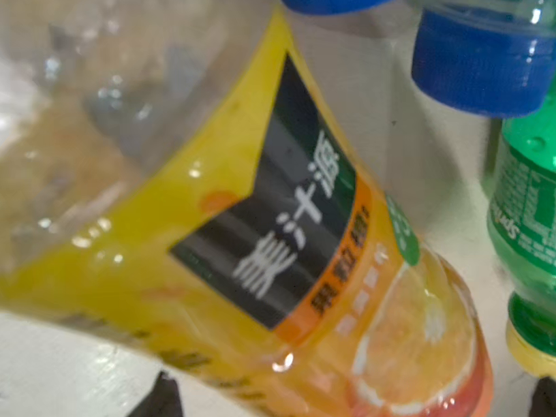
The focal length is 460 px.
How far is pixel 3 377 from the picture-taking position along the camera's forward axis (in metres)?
0.149

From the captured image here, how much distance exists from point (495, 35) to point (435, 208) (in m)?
0.082

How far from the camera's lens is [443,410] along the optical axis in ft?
0.403

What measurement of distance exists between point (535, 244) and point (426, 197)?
42mm

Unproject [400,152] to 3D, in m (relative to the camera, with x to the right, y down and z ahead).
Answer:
(0.040, -0.017, 0.144)

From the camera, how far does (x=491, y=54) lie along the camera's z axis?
91 mm

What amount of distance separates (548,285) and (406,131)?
0.061 metres

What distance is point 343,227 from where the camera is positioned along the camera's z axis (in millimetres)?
88

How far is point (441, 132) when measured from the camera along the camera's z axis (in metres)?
0.144

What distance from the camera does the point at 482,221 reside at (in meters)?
0.175

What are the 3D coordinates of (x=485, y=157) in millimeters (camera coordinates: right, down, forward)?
(76, -17, 156)

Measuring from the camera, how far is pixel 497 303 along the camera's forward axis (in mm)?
208

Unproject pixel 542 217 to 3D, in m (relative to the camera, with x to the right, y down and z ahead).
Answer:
(0.076, 0.003, 0.122)

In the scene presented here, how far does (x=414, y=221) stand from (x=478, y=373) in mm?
52

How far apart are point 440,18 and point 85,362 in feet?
0.444

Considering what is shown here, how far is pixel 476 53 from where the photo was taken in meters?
0.093

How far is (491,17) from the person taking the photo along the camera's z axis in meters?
0.088
